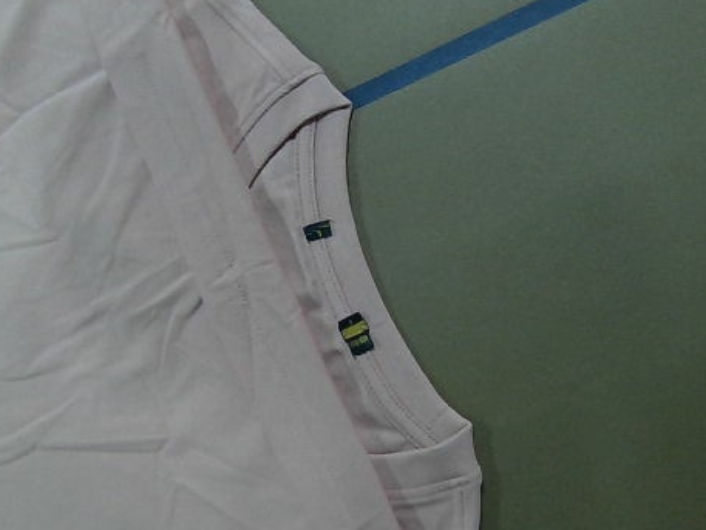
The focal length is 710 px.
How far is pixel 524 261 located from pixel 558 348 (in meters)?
0.039

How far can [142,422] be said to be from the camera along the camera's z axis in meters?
0.342

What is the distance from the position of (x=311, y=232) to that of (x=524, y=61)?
120 millimetres

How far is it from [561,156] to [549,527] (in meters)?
0.157

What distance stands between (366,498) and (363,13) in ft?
0.719

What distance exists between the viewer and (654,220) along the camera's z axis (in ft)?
0.973

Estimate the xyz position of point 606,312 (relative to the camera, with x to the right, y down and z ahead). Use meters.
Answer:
(0.106, 0.020, 0.298)

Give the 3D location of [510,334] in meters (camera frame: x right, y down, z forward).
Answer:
(0.068, 0.030, 0.307)

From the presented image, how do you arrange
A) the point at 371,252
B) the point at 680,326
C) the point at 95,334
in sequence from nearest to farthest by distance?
the point at 680,326, the point at 371,252, the point at 95,334

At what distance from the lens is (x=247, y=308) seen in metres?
0.330

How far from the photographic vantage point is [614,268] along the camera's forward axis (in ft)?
0.980

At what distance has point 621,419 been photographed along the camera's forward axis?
29.4 centimetres

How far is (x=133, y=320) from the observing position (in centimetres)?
34.6

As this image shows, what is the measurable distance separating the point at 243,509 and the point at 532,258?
0.174m

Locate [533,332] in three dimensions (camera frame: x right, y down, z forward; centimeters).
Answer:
(7.7, 2.9, 30.5)

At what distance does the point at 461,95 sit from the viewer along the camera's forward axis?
0.319 meters

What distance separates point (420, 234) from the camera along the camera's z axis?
31.9 cm

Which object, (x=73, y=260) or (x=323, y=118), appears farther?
(x=73, y=260)

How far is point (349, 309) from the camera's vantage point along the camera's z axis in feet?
1.057

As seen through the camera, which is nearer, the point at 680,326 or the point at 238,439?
the point at 680,326

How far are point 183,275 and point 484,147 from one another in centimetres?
15.2

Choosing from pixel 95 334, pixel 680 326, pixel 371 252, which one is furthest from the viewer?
pixel 95 334

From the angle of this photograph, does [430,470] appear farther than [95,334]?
No
